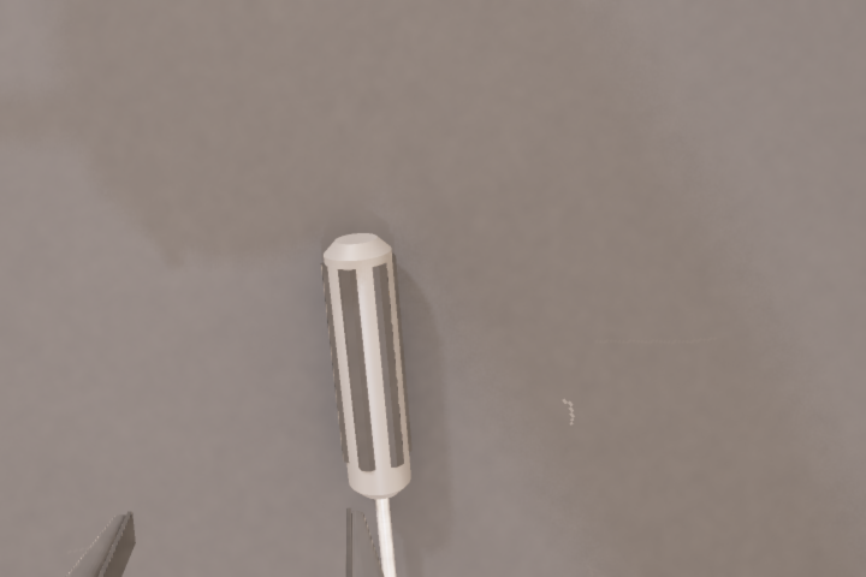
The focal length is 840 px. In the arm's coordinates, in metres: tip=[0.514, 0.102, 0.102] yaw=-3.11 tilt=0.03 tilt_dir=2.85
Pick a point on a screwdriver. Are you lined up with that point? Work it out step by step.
Screwdriver: at (369, 373)
Where the gripper would land: (269, 357)
Error right in the image ~ 0.024 m
Error up in the image ~ 0.002 m
Image right, in the arm's axes = (cos(yaw), sin(yaw)) = (cos(-3.11), sin(-3.11)) = (-1.000, -0.032)
Image up, in the arm's axes = (-sin(yaw), cos(yaw)) = (0.032, -1.000)
Move = error right * image right + error up * image up = 0.024 * (-1.000, -0.032) + 0.002 * (0.032, -1.000) = (-0.024, -0.003) m
New position = tip + move = (0.514, 0.102) + (-0.024, -0.003) = (0.490, 0.099) m
Distance to move = sqrt((-0.024)**2 + (-0.003)**2) = 0.024 m
Lined up (within 0.02 m)? 0.024 >= 0.02, so no
